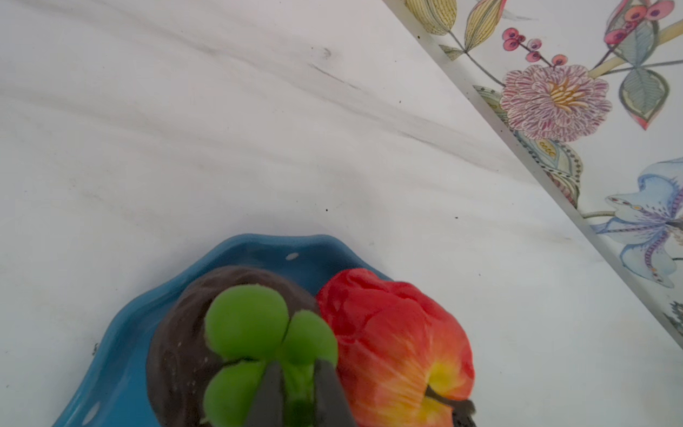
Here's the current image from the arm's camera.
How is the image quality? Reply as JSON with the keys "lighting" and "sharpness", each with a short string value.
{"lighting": "fairly even, slightly dim", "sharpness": "soft, with some blur"}
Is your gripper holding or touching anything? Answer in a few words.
Possibly touching the dark round object.
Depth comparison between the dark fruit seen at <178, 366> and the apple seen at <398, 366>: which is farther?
The apple.
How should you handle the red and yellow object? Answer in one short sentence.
Grip it gently around its sides, so that it isn't squashed and its neighbour isn't knocked.
